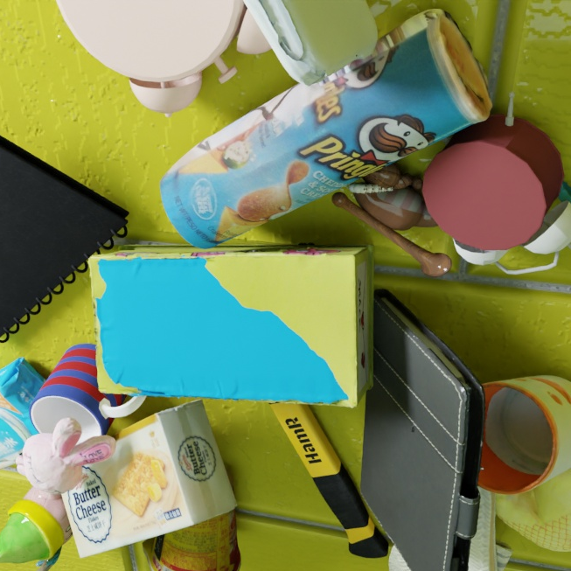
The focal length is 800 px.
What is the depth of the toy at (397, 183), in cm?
58.7
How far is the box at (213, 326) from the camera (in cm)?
64.5
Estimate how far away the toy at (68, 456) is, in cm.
73.8
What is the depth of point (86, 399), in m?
0.729
